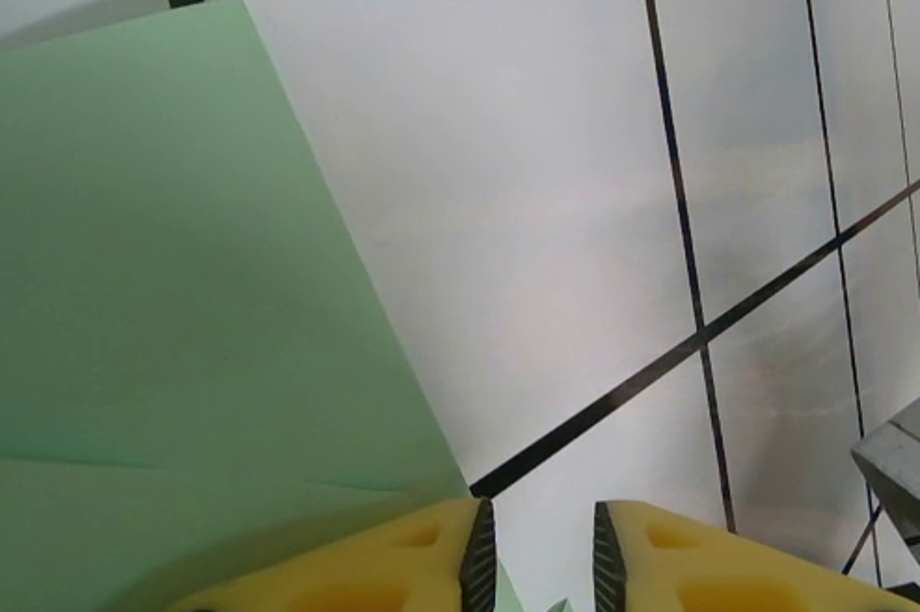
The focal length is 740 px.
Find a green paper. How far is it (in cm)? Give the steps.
Position in the image: (161, 306)
Edges: (202, 6), (202, 469)
Size in pixels = 469 - 6 = 463 px
True size ≈ 5.0 cm
Distance from the camera = focal length * true size / size in pixels = 740 * 5.0 / 463 = 8.0 cm
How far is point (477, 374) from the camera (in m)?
0.110
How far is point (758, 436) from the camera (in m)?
0.185
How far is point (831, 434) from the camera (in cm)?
22.6
